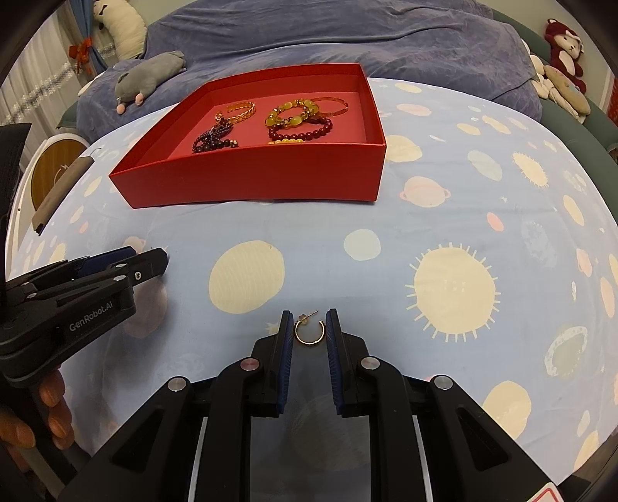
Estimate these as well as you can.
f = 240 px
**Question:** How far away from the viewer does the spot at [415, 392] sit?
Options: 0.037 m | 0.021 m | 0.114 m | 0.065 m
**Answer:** 0.065 m

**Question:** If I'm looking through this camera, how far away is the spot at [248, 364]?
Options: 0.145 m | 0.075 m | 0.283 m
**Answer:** 0.075 m

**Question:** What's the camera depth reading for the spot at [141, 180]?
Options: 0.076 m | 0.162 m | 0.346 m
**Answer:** 0.162 m

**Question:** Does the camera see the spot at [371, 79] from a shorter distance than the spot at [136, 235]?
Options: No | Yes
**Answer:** No

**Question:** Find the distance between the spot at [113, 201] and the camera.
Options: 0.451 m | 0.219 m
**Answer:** 0.219 m

